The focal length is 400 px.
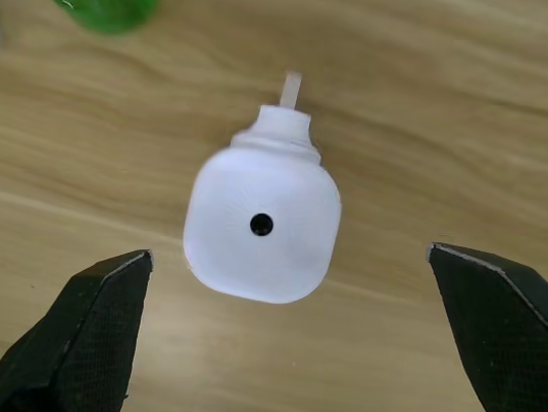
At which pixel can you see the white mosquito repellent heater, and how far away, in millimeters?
[261, 226], 139 millimeters

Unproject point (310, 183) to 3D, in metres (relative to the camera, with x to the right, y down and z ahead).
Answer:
(0.013, -0.008, 0.142)

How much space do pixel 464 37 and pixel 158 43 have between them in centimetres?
14.3

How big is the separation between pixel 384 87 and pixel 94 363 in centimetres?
17.0

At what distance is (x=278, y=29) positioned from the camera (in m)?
0.184

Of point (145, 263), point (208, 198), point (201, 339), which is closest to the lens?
point (145, 263)

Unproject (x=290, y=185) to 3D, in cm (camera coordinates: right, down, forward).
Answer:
(0.5, -0.7, 13.9)

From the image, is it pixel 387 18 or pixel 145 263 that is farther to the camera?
pixel 387 18

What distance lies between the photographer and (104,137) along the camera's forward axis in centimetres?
18.2

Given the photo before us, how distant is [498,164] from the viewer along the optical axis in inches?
7.72

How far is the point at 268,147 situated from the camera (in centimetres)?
14.4

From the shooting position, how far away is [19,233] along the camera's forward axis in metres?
0.179

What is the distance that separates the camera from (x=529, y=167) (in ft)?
0.647

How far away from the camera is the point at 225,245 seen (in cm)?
13.7

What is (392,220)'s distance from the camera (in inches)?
7.48

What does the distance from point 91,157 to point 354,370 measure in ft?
0.525

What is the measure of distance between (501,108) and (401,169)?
57 millimetres

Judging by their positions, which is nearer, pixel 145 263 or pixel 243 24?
pixel 145 263
